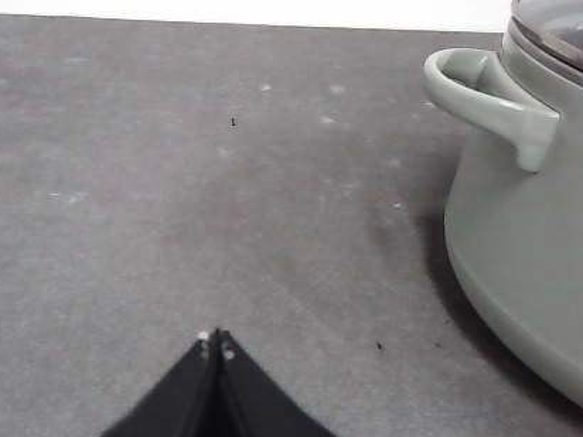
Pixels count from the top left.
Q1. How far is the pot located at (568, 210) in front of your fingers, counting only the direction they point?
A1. 10.8 centimetres

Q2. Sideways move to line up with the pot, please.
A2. Right 12.9 centimetres

